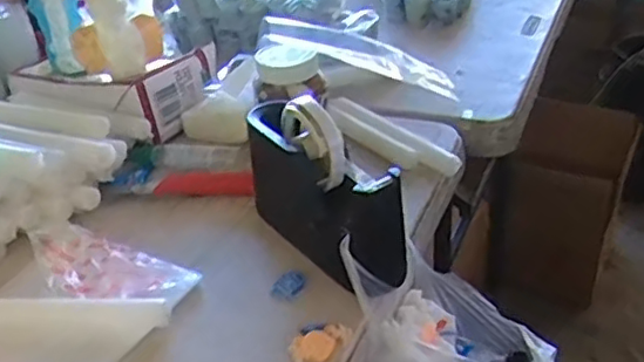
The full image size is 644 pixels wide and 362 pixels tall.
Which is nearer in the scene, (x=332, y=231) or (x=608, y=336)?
(x=332, y=231)

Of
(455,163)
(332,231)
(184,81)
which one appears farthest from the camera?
(184,81)

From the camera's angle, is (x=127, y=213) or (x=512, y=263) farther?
(x=512, y=263)

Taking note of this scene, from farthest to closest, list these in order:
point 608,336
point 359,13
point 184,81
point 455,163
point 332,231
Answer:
1. point 608,336
2. point 359,13
3. point 184,81
4. point 455,163
5. point 332,231

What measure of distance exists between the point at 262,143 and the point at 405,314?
0.645 feet

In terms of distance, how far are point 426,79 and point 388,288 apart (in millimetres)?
365

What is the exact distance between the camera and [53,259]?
0.632 m

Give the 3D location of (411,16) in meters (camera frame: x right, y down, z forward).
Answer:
(0.138, -0.254, 1.088)

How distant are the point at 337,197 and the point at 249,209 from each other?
0.417 feet

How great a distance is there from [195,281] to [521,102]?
18.41 inches

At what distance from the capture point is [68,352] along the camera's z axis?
1.823 ft

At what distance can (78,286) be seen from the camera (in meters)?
0.606

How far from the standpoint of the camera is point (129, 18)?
84.8cm

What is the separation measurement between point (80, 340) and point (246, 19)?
1.853ft

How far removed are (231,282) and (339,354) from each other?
13.1cm

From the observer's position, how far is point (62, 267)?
626mm

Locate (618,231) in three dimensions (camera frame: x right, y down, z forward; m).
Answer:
(0.731, 0.124, 1.710)

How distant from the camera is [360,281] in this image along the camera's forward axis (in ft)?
1.847

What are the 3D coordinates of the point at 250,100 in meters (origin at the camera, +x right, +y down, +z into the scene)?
(-0.079, -0.089, 0.774)

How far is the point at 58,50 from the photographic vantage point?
0.902m

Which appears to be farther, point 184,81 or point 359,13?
point 359,13

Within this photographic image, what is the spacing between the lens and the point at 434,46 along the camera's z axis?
40.12 inches

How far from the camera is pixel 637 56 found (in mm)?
1719
